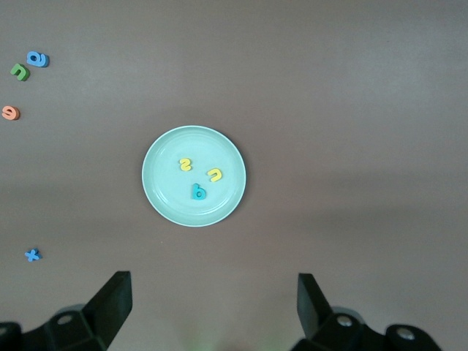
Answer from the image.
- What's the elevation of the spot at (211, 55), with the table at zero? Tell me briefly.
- It's 0 mm up.
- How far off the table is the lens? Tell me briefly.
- The camera is at 552 mm.
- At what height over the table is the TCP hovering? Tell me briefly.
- The tips are 405 mm up.
